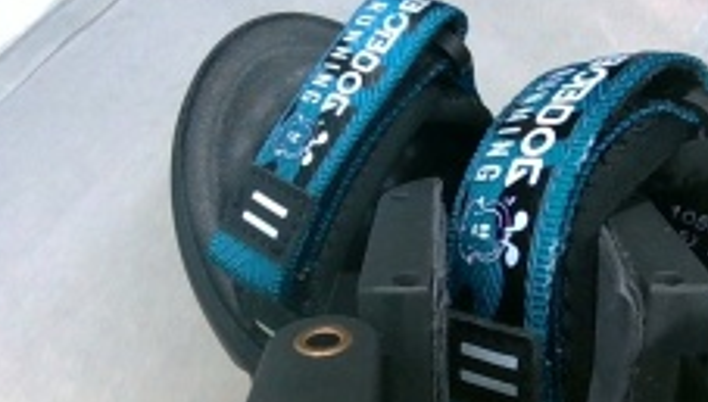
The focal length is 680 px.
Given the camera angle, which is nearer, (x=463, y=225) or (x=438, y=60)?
(x=463, y=225)

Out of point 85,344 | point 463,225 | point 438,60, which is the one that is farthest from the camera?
point 85,344

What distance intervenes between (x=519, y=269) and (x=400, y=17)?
5.8 centimetres

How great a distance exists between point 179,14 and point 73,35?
4.2 cm

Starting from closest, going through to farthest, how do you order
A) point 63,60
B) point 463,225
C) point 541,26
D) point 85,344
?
point 463,225 → point 85,344 → point 541,26 → point 63,60

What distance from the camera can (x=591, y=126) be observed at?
0.309ft

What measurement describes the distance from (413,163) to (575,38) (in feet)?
0.53

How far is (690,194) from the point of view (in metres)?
0.11

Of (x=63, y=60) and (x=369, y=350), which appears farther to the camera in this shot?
(x=63, y=60)

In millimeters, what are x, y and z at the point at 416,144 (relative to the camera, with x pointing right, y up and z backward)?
(12, 11, -130)

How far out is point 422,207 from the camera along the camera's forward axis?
104 mm

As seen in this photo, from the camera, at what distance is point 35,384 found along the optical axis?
23.6cm

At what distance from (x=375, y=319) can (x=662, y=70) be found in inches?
2.52

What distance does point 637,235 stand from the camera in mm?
89

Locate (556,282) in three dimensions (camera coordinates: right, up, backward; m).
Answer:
(0.028, -0.011, -0.089)

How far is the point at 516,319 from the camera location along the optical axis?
91 mm

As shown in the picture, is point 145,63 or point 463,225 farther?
point 145,63

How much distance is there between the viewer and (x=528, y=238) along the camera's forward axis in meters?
0.09

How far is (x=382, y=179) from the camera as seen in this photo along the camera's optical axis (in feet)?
0.40

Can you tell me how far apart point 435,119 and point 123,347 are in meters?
0.15

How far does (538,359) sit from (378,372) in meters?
0.03

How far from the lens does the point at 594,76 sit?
102 millimetres

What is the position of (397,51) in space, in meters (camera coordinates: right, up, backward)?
(0.008, 0.026, -0.122)
